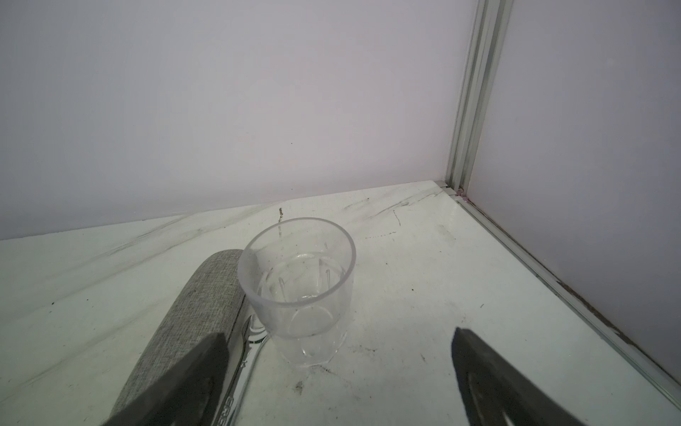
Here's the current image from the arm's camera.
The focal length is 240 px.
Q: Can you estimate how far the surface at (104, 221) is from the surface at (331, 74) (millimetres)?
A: 433 millimetres or so.
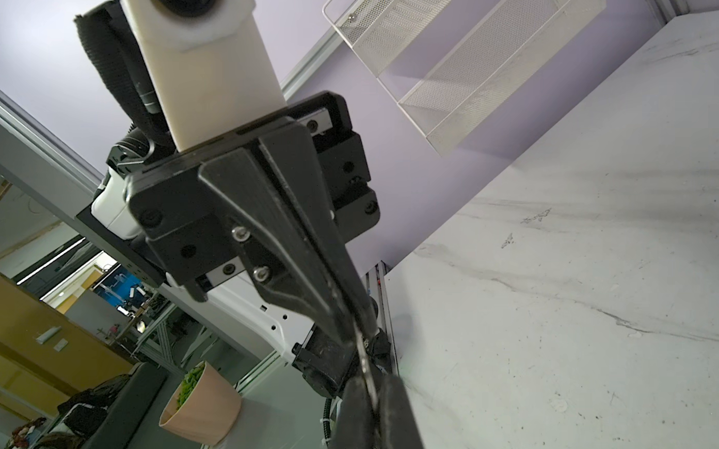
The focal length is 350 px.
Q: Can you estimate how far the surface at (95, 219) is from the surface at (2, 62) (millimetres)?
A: 458 millimetres or so.
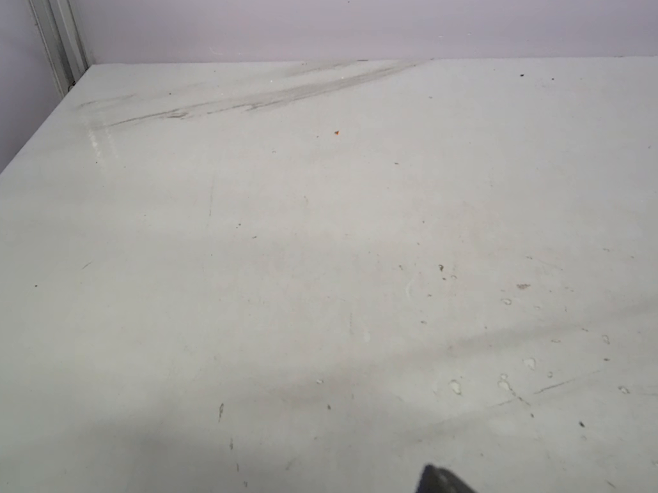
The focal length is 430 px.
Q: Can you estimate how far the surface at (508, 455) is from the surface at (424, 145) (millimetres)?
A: 188 millimetres or so.
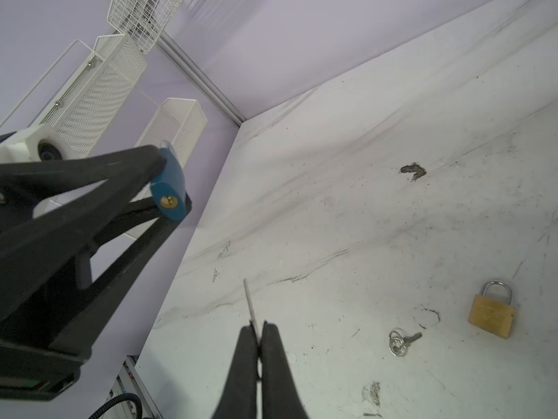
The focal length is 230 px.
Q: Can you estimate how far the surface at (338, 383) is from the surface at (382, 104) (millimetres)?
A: 391 millimetres or so.
